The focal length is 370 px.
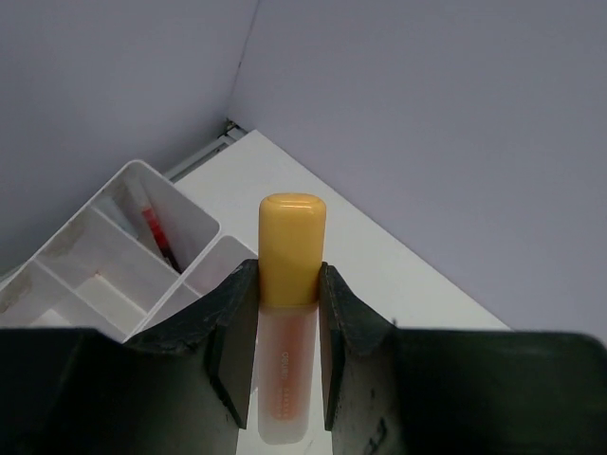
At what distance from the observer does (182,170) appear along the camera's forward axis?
50.9 centimetres

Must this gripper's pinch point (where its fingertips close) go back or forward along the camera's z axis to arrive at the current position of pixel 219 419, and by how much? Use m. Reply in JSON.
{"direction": "back", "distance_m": 0.074}

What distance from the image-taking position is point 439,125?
0.44 meters

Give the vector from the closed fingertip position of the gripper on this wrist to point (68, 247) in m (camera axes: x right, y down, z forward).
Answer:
(-0.181, -0.003, 0.145)

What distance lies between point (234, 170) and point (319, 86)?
0.16 meters

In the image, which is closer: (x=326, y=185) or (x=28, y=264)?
(x=28, y=264)

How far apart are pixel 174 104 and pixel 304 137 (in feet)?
0.61

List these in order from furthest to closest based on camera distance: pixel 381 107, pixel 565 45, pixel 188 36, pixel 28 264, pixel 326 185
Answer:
pixel 326 185, pixel 381 107, pixel 188 36, pixel 565 45, pixel 28 264

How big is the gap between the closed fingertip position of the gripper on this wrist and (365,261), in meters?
0.38

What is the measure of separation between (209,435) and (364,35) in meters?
0.44

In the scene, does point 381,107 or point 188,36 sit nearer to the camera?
point 188,36

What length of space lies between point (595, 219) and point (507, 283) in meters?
0.14

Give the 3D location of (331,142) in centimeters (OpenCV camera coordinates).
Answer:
(4.0, -12.5, 52.8)

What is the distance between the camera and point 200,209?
0.972ft

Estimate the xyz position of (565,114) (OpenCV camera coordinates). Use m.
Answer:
(0.261, -0.116, 0.367)

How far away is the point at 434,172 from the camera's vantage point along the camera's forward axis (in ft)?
1.56

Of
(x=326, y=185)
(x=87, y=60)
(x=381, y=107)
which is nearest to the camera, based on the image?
(x=87, y=60)

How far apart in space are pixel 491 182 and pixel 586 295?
7.69 inches

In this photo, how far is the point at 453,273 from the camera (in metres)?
0.56

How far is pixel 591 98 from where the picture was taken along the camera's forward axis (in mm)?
349

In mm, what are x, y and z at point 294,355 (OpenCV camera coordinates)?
(-4, 50, 148)

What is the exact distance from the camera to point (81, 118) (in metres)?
0.33

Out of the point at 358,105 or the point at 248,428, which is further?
the point at 358,105

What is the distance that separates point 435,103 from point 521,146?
0.341 feet

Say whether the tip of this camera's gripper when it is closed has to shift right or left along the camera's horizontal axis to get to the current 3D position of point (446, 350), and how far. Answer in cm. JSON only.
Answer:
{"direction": "right", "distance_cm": 1.9}

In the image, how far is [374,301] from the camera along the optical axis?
48.7 cm

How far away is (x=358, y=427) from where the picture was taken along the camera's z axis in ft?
0.20
